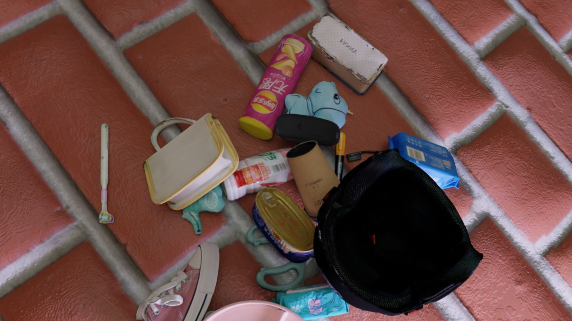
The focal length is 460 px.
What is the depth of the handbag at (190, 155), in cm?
82.7
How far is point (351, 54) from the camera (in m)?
0.932
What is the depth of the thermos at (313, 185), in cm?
83.8
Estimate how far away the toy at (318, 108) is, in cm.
91.1
